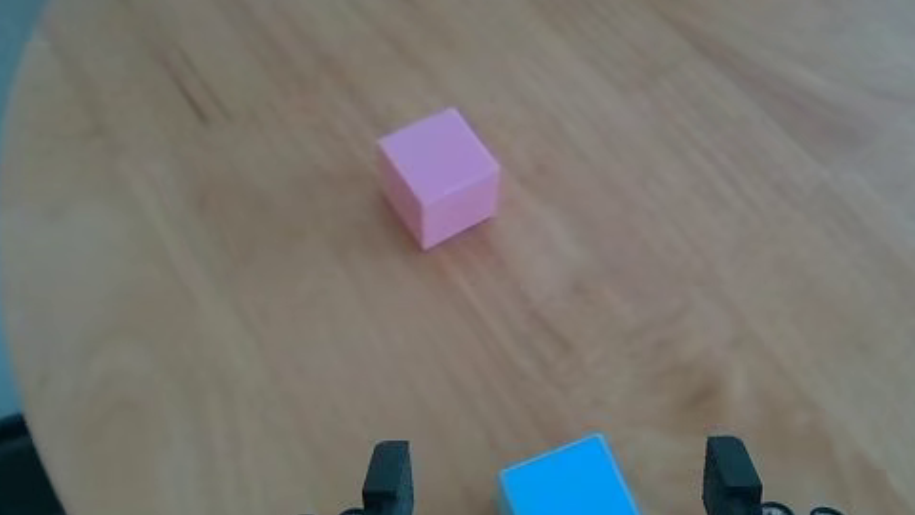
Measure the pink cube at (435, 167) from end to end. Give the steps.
Physical span ~ 4.0 cm
Endpoints: (413, 124), (466, 227)
Span in the image = sqrt((466 - 413)**2 + (227 - 124)**2) = 116 px
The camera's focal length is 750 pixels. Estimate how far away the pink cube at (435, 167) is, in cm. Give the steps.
Distance = focal length * physical span / span in the image = 750 * 4.0 / 116 = 25.9 cm
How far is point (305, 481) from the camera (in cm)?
22.3
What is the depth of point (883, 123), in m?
0.313
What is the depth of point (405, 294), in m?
0.256
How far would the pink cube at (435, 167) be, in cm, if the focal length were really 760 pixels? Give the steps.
Distance = focal length * physical span / span in the image = 760 * 4.0 / 116 = 26.2 cm
